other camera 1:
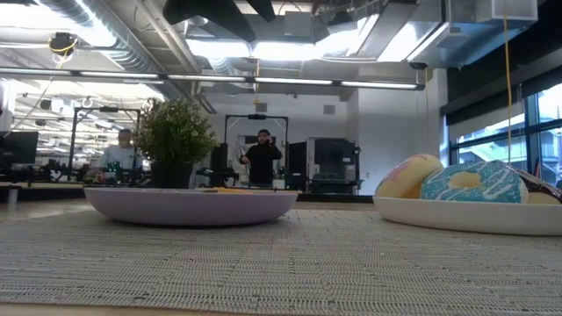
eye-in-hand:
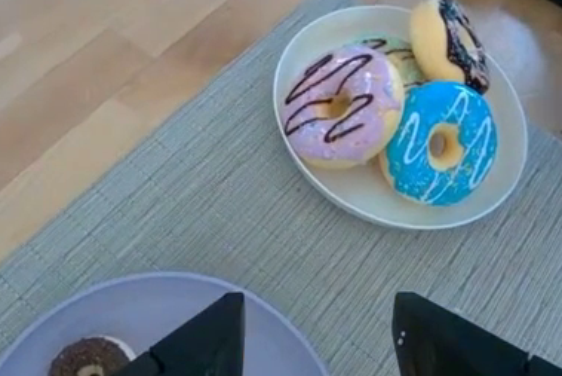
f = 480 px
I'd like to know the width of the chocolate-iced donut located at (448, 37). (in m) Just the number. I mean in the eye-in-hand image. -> 0.05
